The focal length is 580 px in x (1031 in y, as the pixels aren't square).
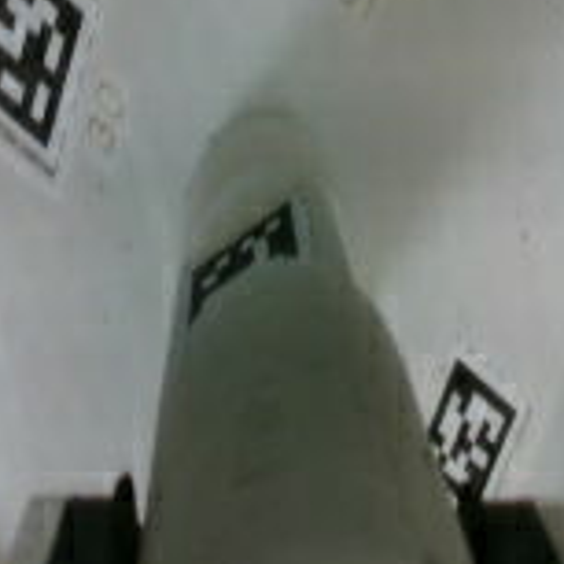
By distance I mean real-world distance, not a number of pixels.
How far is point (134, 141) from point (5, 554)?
74 millimetres

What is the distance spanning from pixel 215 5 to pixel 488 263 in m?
0.079

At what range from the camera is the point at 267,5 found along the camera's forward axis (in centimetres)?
13.4

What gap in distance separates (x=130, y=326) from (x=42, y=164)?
0.101 ft

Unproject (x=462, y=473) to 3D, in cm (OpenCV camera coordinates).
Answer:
(5.0, 3.0, 16.7)

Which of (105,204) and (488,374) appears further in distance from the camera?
(488,374)

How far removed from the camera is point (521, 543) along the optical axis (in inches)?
3.10

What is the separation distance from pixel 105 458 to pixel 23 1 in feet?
0.222

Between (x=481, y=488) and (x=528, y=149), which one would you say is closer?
(x=528, y=149)

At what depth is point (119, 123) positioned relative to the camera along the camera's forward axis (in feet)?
0.445

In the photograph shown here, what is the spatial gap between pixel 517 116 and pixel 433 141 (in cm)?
2.1

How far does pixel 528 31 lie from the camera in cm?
14.1

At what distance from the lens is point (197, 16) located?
0.434ft

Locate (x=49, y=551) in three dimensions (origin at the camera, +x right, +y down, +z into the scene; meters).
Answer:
(-0.030, 0.020, 0.076)

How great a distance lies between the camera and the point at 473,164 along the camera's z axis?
0.147 meters

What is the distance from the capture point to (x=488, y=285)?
0.155m

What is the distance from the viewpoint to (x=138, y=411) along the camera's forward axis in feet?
0.497

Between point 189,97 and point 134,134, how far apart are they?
0.56 inches

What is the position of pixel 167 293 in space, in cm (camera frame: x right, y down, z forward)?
(-2.9, 0.2, 14.6)

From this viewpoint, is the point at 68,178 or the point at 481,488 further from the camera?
the point at 481,488

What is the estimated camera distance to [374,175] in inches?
5.72
